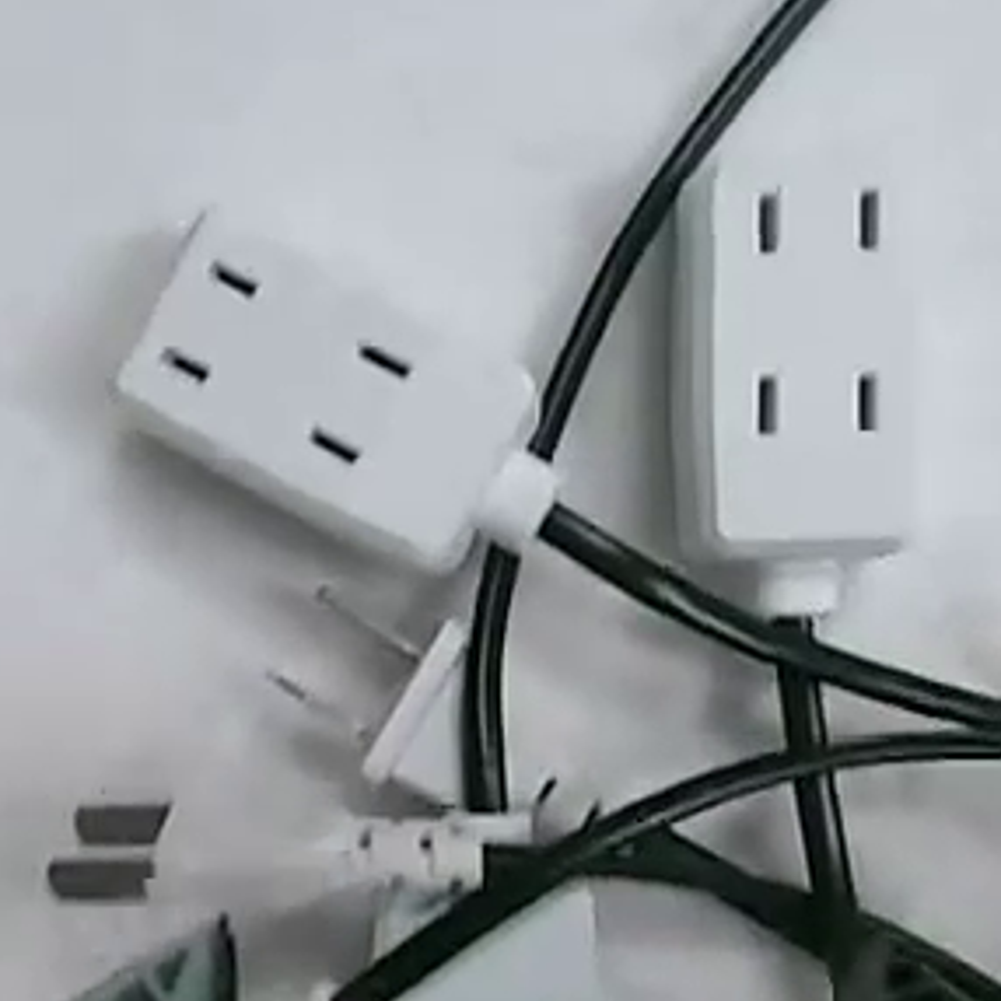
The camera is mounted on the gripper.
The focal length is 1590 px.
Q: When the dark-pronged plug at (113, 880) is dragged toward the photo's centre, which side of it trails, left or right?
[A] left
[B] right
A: [A]
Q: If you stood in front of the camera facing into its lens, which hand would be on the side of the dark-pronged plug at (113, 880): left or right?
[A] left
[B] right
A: [B]
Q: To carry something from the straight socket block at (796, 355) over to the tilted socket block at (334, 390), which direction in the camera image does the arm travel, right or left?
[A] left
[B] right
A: [A]
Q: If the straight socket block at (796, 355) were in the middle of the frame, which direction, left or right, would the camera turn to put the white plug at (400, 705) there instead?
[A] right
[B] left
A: [B]
